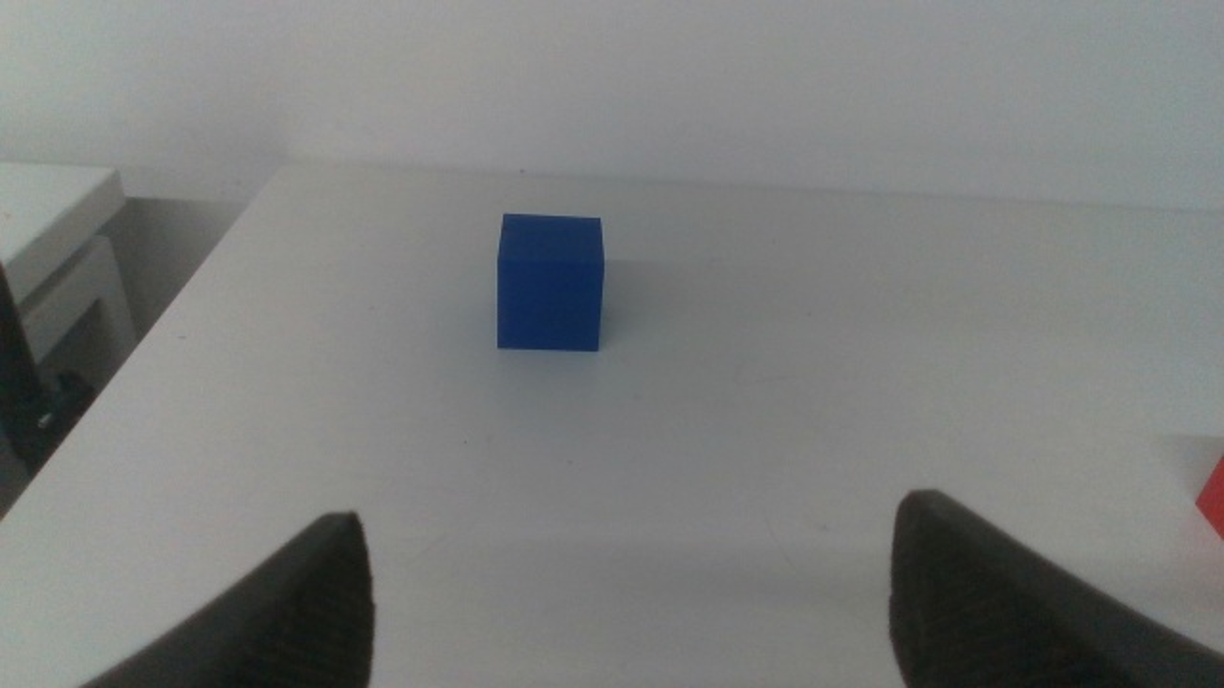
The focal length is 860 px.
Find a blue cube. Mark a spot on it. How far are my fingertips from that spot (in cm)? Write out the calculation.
Where the fingertips would meet: pixel (640, 569), depth ≈ 11.9 cm
Blue cube: pixel (551, 283), depth ≈ 41.5 cm
Forward = object depth − fingertip depth = 41.5 − 11.9 = 29.6 cm
Right of the fingertips ≈ -3.3 cm
Down from the fingertips ≈ -6.0 cm
Straight-line distance = √(forward² + right² + down²) = √(29.6² + (-3.3)² + (-6.0)²) = 30.4 cm
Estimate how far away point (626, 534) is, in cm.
33.3
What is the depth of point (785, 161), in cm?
62.7
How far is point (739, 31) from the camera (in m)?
0.577
